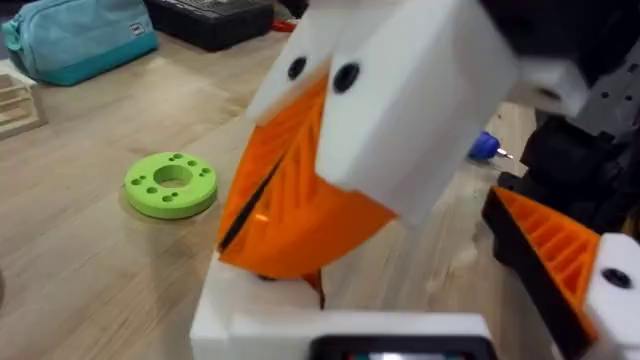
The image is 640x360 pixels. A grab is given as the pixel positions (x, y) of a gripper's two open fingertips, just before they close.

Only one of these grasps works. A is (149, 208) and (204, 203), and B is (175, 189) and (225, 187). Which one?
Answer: B

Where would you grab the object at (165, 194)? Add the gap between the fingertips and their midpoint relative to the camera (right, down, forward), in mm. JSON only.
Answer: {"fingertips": [[110, 217], [178, 185]], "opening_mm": 74, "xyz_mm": [-169, 16, 362]}

